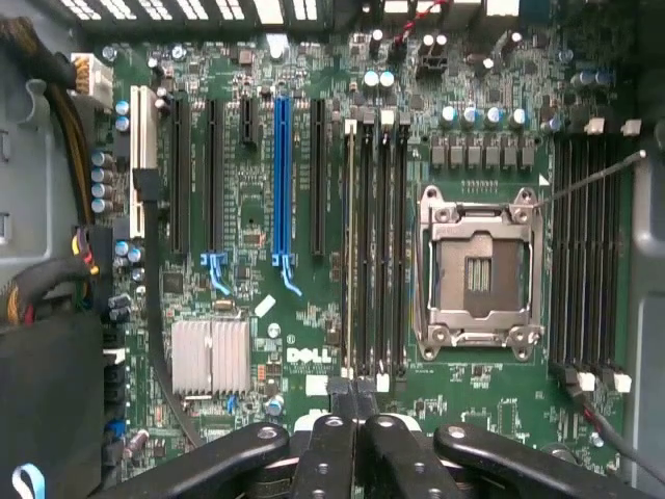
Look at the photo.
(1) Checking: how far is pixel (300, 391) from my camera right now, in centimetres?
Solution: 24.7
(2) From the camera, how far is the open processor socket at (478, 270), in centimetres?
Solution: 24.1
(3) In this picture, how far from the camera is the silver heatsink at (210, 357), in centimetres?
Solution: 23.9
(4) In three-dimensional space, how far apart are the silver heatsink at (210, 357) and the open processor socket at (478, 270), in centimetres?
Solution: 16.5
